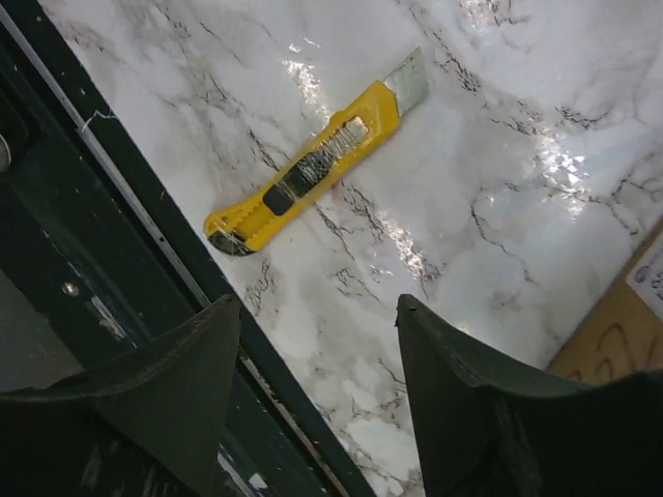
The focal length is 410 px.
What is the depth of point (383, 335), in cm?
24.2
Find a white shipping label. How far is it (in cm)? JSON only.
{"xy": [645, 279], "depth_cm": 17.3}
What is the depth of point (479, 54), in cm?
17.5
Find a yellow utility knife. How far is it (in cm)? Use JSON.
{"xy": [240, 228], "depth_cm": 22.7}
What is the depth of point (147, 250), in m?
0.262
